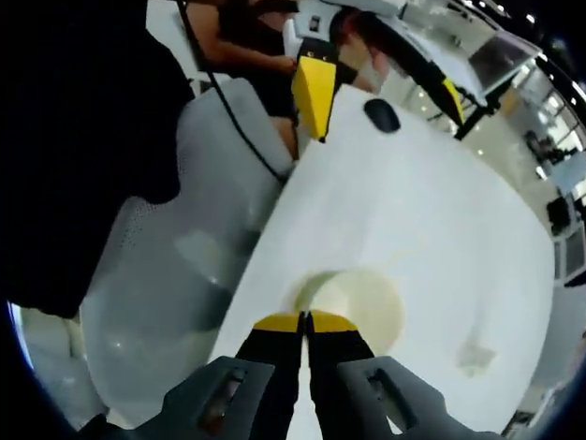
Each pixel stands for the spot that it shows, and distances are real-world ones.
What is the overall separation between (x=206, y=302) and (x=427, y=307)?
13.22 inches

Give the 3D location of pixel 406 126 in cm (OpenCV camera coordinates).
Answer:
(25.1, -21.1, 35.6)

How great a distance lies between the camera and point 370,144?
330 mm

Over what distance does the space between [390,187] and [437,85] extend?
0.204 metres

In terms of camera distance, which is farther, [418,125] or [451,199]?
[418,125]

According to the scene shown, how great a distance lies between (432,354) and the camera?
0.679 feet

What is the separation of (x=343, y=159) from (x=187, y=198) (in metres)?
0.245

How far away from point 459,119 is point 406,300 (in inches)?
9.75

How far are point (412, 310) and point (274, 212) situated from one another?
25.3 centimetres

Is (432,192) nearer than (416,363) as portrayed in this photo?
No

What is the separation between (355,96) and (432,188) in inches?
10.53

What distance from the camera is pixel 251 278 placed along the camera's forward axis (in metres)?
0.251

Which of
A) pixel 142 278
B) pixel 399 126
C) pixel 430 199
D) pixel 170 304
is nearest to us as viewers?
pixel 142 278

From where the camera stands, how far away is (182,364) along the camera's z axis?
20.8 cm

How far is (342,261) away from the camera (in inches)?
10.23

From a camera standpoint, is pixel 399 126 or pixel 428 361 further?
pixel 399 126

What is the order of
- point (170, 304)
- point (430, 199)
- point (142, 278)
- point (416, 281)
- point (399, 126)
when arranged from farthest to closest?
point (399, 126)
point (430, 199)
point (416, 281)
point (170, 304)
point (142, 278)

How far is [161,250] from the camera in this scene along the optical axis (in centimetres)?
17.9

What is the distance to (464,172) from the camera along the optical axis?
1.065ft

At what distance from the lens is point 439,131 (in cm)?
36.3

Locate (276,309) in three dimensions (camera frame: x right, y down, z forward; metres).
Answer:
(-0.022, 0.116, 0.239)

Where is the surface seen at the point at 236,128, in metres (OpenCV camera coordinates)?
(-0.065, -0.104, 0.204)

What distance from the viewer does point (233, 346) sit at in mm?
218
